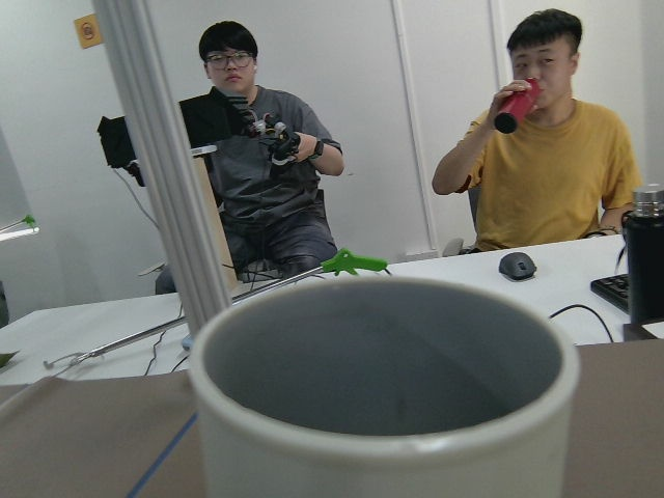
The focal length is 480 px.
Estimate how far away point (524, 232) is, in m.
1.539
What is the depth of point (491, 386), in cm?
13.1
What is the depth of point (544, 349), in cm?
12.1
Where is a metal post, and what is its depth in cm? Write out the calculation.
Position in the image: (166, 176)
Opposite edges: (141, 168), (190, 153)
Apparent size = sqrt((190 - 141)^2 + (168 - 153)^2) = 51 px
True size: about 6.6 cm
Distance from the camera = focal length * true size / apparent size = 480 * 6.6 / 51 = 62.1 cm
